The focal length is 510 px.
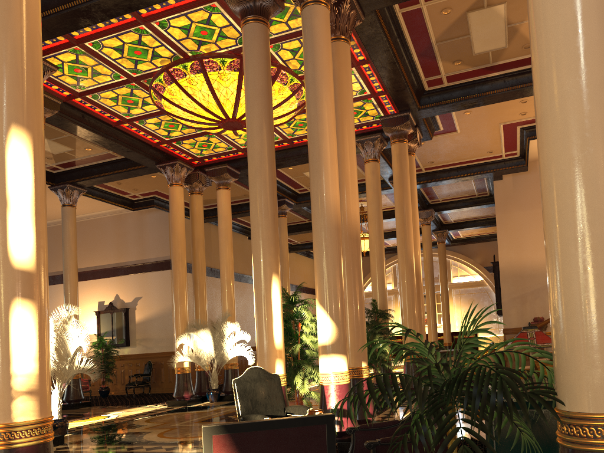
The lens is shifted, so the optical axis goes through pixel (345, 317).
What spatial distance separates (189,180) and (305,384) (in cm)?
854

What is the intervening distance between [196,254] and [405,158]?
5.87 meters

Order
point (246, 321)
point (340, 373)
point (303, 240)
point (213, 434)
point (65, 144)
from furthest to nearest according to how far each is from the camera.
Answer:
point (303, 240)
point (246, 321)
point (65, 144)
point (340, 373)
point (213, 434)

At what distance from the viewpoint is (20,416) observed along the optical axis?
9.85ft

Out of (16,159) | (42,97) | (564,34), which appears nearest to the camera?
(564,34)

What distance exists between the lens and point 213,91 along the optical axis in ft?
29.3

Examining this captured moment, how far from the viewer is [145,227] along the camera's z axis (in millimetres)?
17116

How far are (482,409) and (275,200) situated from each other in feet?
16.4

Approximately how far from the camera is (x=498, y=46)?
889cm

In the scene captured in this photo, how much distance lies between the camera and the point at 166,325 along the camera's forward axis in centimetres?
1674

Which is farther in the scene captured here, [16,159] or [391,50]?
[391,50]

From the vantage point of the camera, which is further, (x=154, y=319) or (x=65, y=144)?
(x=154, y=319)

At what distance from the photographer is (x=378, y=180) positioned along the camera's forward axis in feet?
38.6

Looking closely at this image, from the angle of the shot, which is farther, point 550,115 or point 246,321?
point 246,321

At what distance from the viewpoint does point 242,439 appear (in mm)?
2449

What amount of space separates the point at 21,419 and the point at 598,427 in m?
3.05

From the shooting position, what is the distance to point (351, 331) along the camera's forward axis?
22.2 feet

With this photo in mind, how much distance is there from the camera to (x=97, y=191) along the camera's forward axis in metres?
14.9

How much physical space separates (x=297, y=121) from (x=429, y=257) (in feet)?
29.0

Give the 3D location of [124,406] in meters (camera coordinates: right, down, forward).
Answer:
(-5.57, 2.27, 13.17)

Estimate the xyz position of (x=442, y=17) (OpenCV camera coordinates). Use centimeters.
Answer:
(150, -468, 799)

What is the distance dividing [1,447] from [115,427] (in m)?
6.70

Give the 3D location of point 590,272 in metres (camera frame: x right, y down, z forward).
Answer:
(0.96, -0.17, 1.98)
